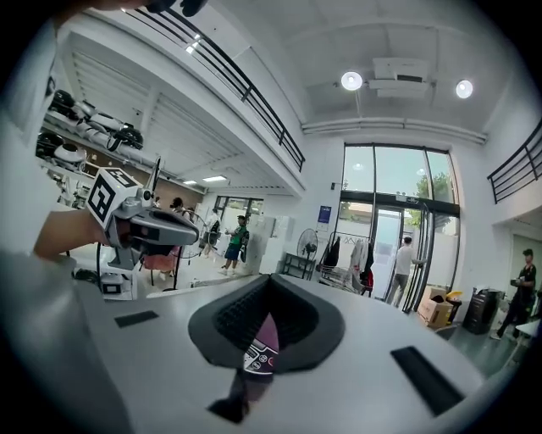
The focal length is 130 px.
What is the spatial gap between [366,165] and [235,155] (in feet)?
11.859

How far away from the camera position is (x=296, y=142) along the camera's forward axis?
369.9cm

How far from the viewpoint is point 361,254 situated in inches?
92.09

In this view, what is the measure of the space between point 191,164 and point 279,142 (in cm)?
287.3

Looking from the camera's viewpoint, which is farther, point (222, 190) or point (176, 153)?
point (222, 190)

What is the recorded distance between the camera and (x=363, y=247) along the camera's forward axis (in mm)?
2354

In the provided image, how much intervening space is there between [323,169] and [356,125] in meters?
1.748

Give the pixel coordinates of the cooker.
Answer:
[257, 353]

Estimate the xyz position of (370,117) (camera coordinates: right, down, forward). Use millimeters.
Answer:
(2825, -2746, 2604)

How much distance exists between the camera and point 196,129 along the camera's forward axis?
1958 millimetres

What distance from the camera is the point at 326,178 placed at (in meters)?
3.466

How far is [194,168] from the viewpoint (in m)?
3.893

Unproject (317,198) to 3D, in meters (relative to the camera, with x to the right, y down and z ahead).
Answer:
(1.269, -0.407, 3.462)

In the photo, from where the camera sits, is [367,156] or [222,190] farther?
[222,190]

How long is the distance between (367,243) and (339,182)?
175.8 centimetres

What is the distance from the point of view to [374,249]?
2.624m

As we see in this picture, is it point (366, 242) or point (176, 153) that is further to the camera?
point (176, 153)

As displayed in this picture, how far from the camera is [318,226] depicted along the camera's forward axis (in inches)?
128.23
